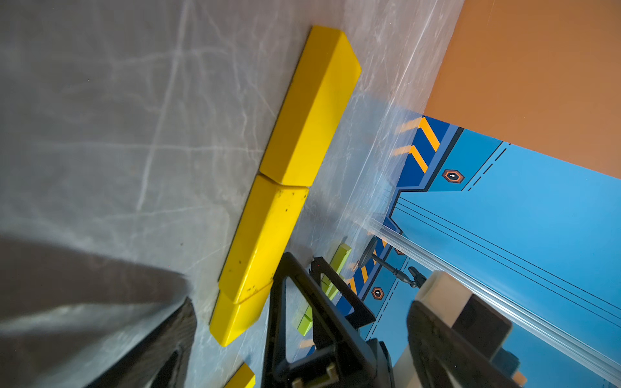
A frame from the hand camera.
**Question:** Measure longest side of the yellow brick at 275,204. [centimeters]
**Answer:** 6.0 cm

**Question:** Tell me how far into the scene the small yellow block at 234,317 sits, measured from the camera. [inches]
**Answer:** 4.4 in

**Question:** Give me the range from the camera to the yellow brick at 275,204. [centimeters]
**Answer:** 9.5 cm

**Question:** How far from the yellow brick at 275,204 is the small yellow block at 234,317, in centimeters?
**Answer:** 6.3 cm

